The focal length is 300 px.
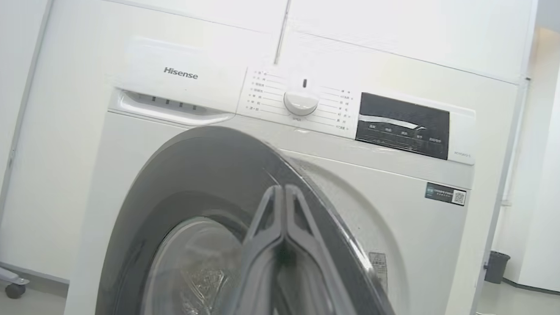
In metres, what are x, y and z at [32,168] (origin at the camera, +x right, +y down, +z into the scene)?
(-0.884, 0.041, 1.050)

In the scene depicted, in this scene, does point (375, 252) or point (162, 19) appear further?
point (162, 19)

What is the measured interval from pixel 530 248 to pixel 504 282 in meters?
0.427

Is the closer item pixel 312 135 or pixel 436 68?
pixel 312 135

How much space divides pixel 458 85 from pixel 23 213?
1.601m

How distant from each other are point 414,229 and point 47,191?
1.188 m

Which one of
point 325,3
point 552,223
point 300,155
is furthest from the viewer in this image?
point 552,223

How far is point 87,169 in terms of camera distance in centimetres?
104.7

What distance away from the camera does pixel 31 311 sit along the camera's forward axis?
98.8cm

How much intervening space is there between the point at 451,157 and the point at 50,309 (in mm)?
1313

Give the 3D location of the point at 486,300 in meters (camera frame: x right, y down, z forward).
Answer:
(1.578, 1.097, 2.275)

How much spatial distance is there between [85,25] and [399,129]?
1134 millimetres

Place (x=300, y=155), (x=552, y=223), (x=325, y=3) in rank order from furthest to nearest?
(x=552, y=223) > (x=325, y=3) > (x=300, y=155)

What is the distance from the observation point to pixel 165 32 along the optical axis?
1.031 m

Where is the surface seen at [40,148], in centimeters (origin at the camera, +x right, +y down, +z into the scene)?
(-85.3, -3.1, 105.0)

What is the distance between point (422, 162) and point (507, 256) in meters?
3.534

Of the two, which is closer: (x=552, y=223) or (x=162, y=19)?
(x=162, y=19)

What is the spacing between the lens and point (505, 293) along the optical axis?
100.74 inches

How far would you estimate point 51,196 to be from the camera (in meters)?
1.051

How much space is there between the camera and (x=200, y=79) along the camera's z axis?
0.447 m

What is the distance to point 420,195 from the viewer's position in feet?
1.509

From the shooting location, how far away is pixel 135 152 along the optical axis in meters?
0.437

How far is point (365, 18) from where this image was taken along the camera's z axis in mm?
1021
